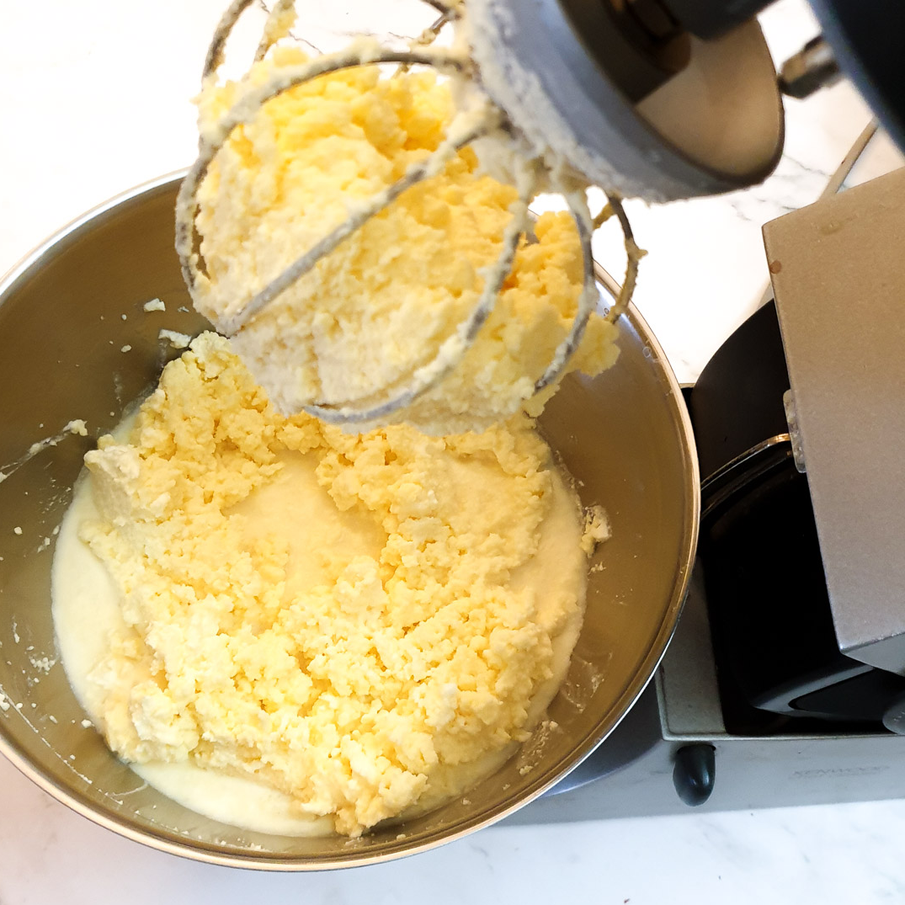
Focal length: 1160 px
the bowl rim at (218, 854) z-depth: 12.0 in
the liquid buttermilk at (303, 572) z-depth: 15.1 in
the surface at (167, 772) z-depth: 14.1 in
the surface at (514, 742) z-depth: 14.0 in
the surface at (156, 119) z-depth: 18.7 in
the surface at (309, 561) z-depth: 15.2 in
